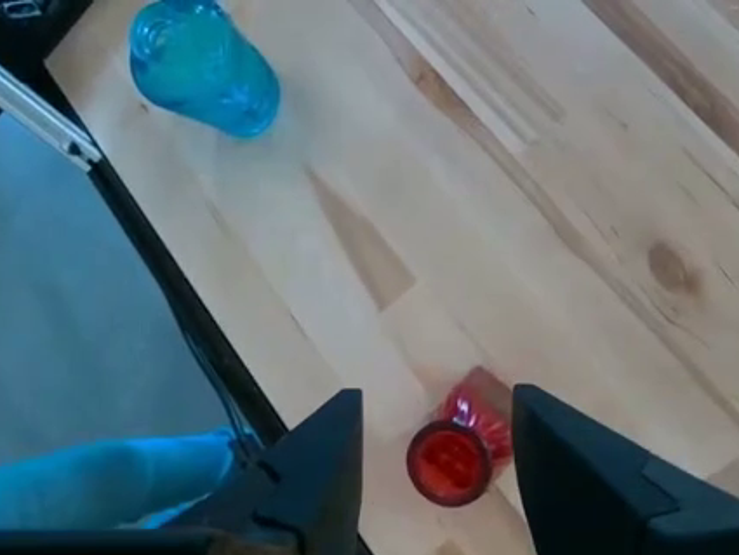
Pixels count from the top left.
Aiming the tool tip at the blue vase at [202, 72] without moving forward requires 11.7 cm to the left and 7.2 cm up.
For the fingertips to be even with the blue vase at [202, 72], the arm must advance 25.9 cm.
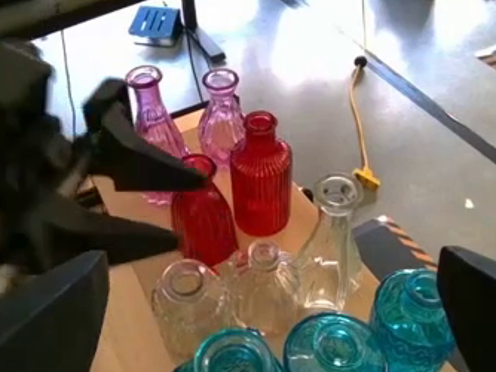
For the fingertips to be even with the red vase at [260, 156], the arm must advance 31.5 cm.
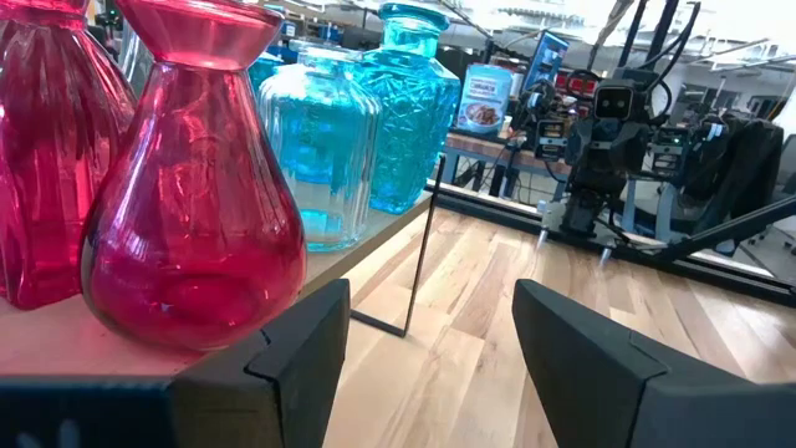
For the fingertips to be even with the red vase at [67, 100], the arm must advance 3.6 cm.
